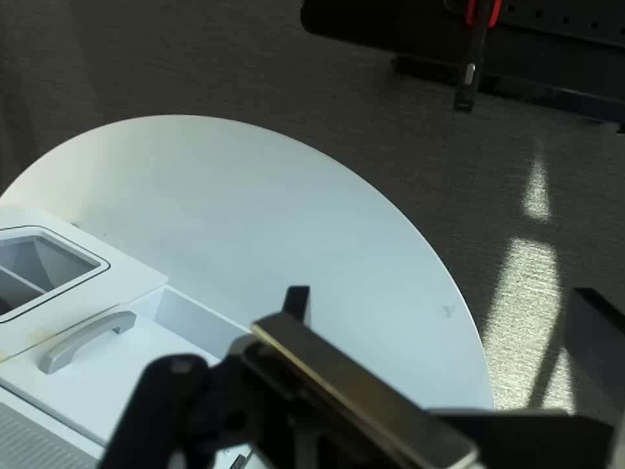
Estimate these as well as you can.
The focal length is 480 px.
- How far from the camera would you say point (502, 105) is? Tell me briefly.
- I'd say 1274 mm.
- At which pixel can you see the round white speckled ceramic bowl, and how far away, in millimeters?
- I can't find the round white speckled ceramic bowl in this picture.
- Where in the image do you see the round white table, and how far from the camera (in millimeters)?
- (256, 208), 738 mm
